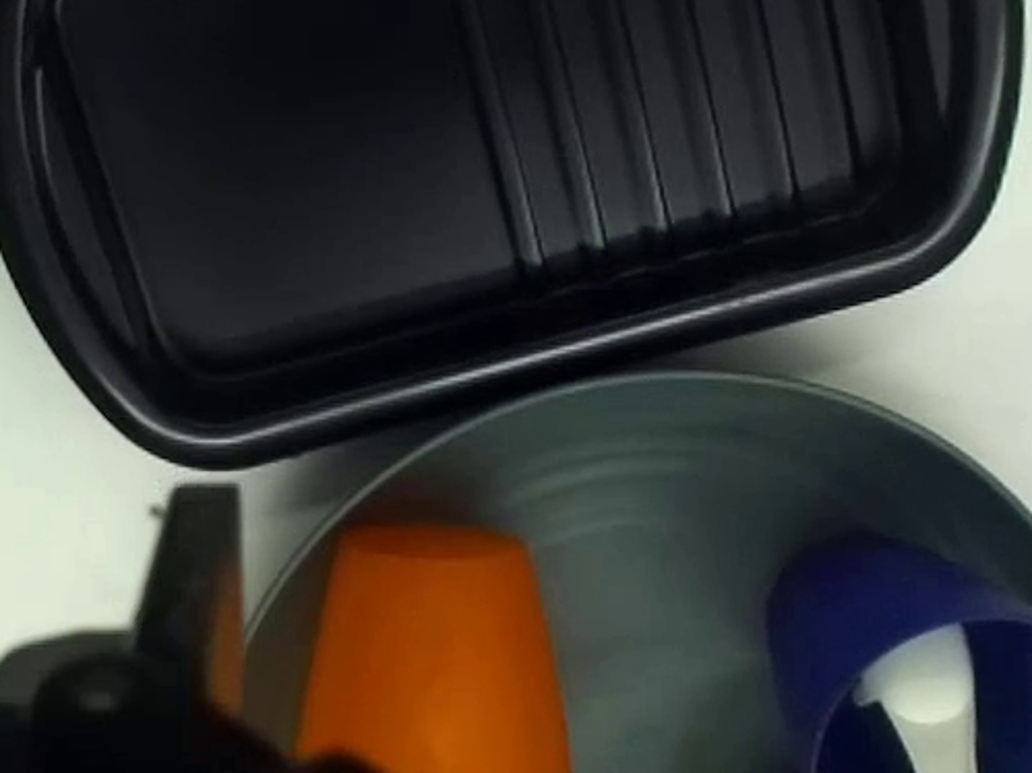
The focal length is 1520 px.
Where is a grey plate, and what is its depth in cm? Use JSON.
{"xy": [675, 393], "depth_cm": 39.2}
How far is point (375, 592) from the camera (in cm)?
38.2
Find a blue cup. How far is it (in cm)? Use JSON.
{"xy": [851, 629], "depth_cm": 37.1}
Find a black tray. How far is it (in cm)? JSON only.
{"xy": [302, 110], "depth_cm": 39.3}
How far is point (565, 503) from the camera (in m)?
0.422
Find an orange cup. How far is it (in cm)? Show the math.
Pixel: (445, 693)
Edges: (311, 661), (564, 713)
Size in pixels = √((564 − 311)² + (713 − 661)²) = 258 px
Real size ≈ 6.6 cm
Distance = focal length × real size ÷ size in pixels = 1520 × 6.6 ÷ 258 = 38.9 cm
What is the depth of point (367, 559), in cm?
38.6
